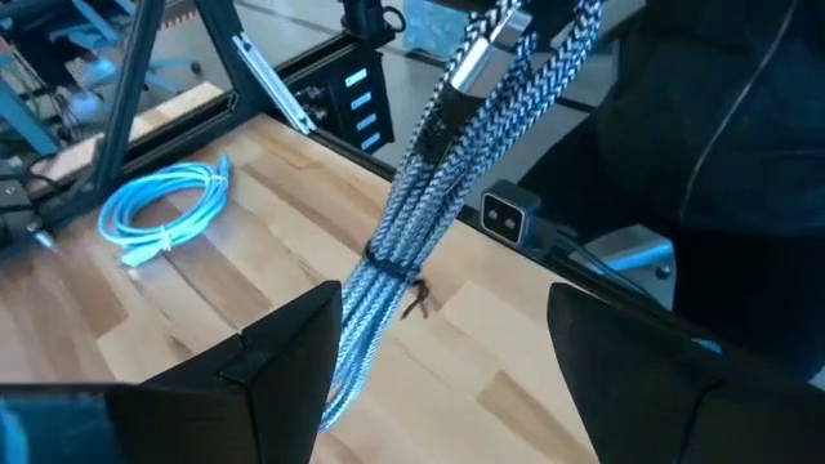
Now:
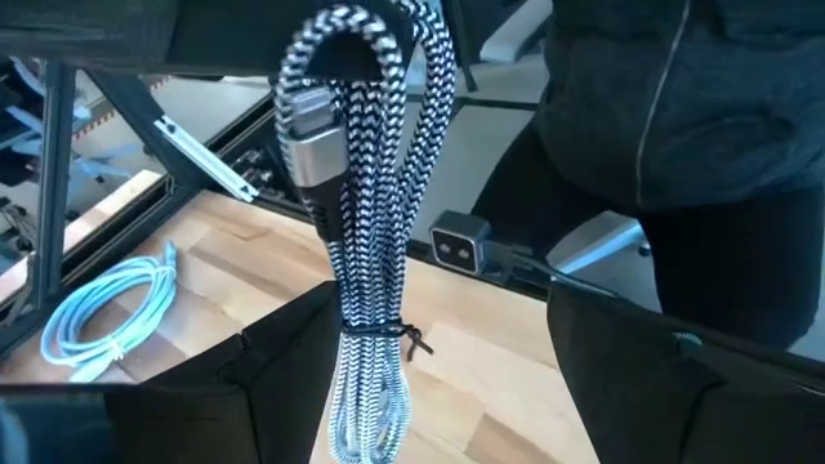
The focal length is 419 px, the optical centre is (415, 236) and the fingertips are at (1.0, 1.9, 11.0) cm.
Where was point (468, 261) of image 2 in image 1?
[512, 231]
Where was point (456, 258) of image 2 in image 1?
[501, 226]
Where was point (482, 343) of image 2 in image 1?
[510, 309]
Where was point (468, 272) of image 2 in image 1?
[509, 242]
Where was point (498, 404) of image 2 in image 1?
[514, 364]
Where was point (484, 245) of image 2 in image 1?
[531, 219]
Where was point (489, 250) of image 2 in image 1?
[534, 226]
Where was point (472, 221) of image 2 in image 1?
[526, 194]
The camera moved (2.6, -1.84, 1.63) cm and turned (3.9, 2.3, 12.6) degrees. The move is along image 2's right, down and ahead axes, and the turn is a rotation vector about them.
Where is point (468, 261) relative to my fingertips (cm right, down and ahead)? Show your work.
Match in image 1: (512, 231)
Lens distortion: small
With the camera's turn undone = (512, 231) rotated by (-3.9, -2.3, -12.6) degrees = (494, 240)
Disparity in x = 494 - 468 = 26 px
Pixels from centre = 494 - 415 = 79 px
Depth = (focal length × move right - pixels from centre × move ahead) / disparity = (419 × 2.6 - 79 × 1.63) / 26 = (1089.4 - 128.77) / 26 = 960.63 / 26 = 36.9 cm
Right of the camera = (x - centre x) × depth / focal length = (468 - 415) × 36.9 / 419 = 4.7 cm
Down from the camera = (y - centre y) × depth / focal length = (261 - 236) × 36.9 / 419 = 2.2 cm
Offset = (right, down, depth) - fingertips = (4.7, 2.2, 36.9) - (1.0, 1.9, 11.0) = (3.7, 0.3, 25.9) cm
Between the fingers? no
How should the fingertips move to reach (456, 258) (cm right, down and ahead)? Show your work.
Match in image 1: (501, 226)
Lens distortion: small
With the camera's turn undone = (501, 226) rotated by (-3.9, -2.3, -12.6) degrees = (483, 238)
Disparity in x = 483 - 456 = 27 px
Pixels from centre = 483 - 415 = 68 px
Depth = (focal length × move right - pixels from centre × move ahead) / disparity = (419 × 2.6 - 68 × 1.63) / 27 = (1089.4 - 110.84) / 27 = 978.56 / 27 = 36.2 cm
Right of the camera = (x - centre x) × depth / focal length = (456 - 415) × 36.2 / 419 = 3.5 cm
Down from the camera = (y - centre y) × depth / focal length = (258 - 236) × 36.2 / 419 = 1.9 cm
Offset = (right, down, depth) - fingertips = (3.5, 1.9, 36.2) - (1.0, 1.9, 11.0) = (2.5, 0.0, 25.2) cm
Between the fingers? no
